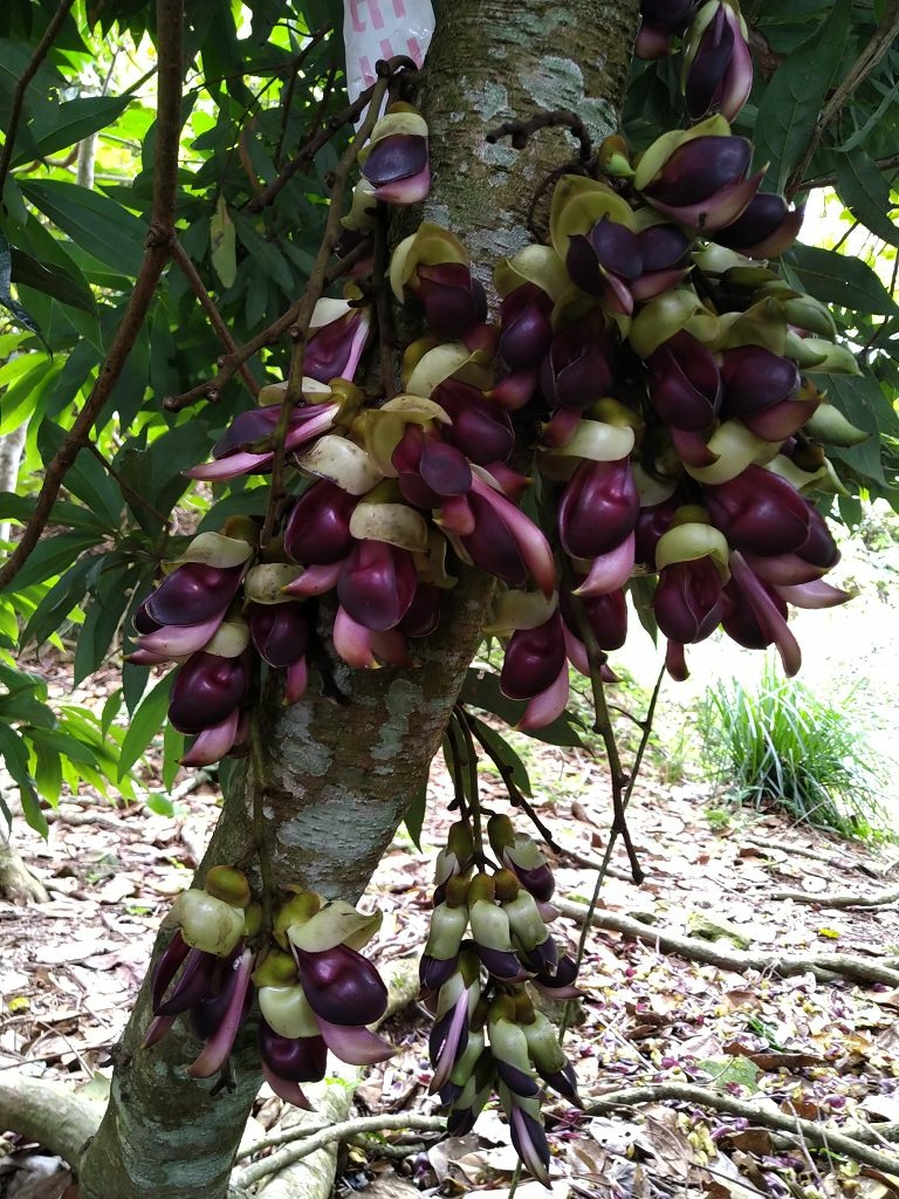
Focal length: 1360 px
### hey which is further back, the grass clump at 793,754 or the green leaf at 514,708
The grass clump is further.

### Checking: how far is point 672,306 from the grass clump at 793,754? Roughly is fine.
I'd say 231 cm.

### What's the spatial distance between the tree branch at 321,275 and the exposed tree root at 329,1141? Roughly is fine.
Best guess: 74 cm.

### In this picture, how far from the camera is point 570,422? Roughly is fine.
It's about 50 cm away.

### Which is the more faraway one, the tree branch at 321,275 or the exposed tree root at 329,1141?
That would be the exposed tree root.

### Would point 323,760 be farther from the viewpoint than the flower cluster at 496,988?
No.

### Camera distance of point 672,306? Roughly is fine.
50 cm from the camera.

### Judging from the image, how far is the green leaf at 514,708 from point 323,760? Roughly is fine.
About 21 cm.

